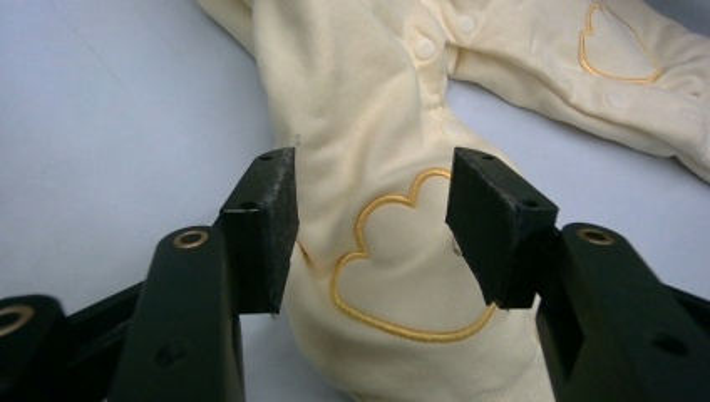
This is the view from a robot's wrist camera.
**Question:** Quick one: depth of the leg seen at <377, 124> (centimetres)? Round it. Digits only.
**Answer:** 16

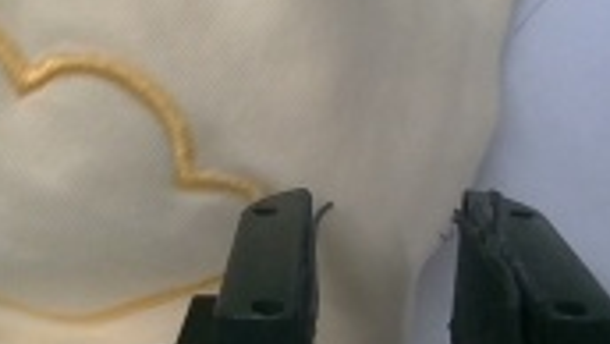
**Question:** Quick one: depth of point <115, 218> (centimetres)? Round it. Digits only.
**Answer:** 14

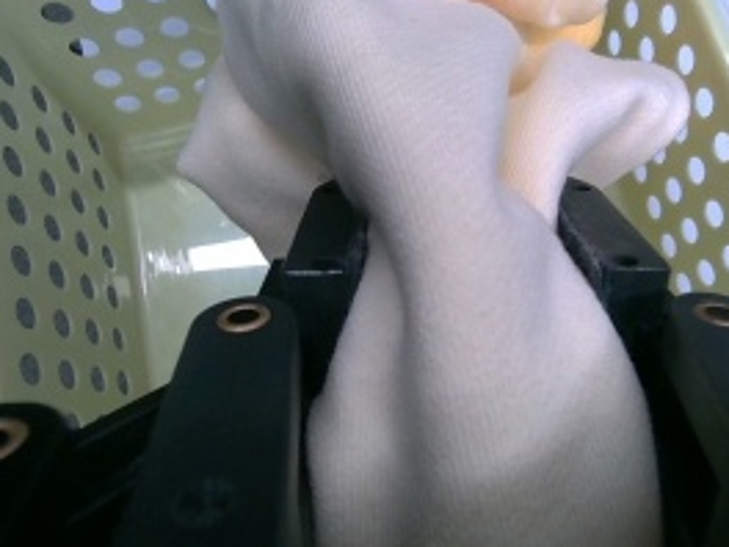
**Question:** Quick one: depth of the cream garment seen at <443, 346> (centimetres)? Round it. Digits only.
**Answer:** 7

